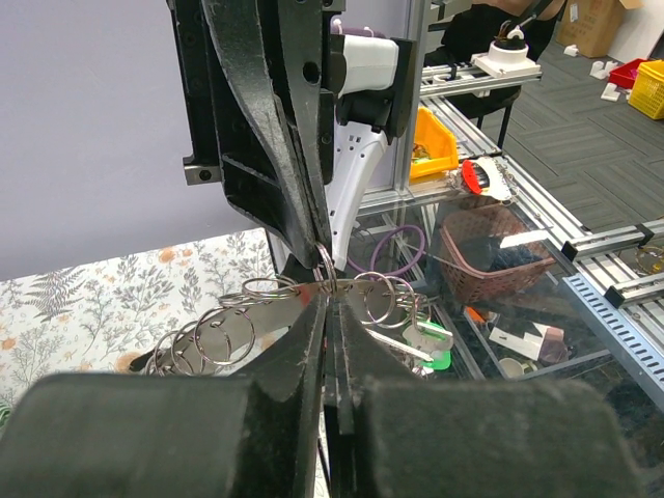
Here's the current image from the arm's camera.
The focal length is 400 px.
[request] Is the surface at <109, 38> or the surface at <215, 45> the nearer one?
[reply] the surface at <215, 45>
[request] camera to the surface at <579, 137> distance pls
Answer in millimeters.
[reply] approx. 2609 mm
[request] How far away from the viewer does the surface at <402, 183> sit, in millimeters?
[reply] approx. 866 mm
